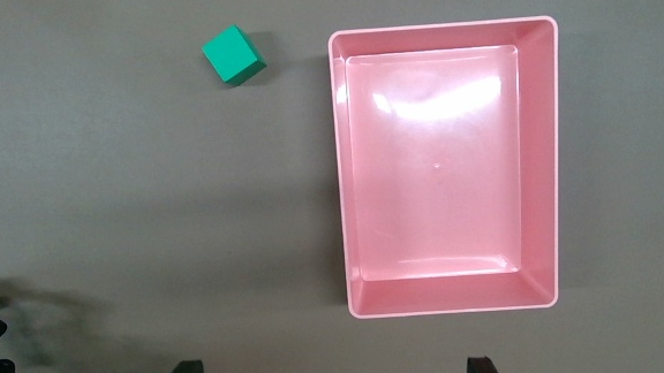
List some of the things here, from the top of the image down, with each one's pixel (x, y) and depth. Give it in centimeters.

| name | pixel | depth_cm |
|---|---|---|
| green cube | [232, 54] | 51.9 |
| pink plastic tray | [446, 134] | 57.8 |

